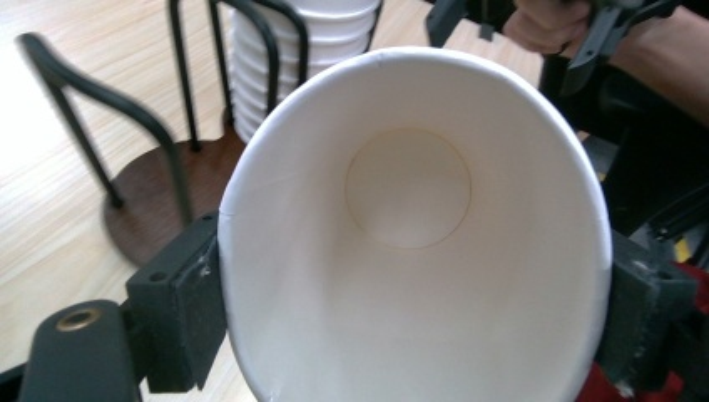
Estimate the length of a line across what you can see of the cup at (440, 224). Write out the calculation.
Physical size: about 7.5 cm
Endpoints: (219, 224), (609, 224)
Size in the image = 609 - 219 = 390 px
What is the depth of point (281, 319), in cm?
9.0
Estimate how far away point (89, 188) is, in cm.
23.8
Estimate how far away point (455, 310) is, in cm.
10.5
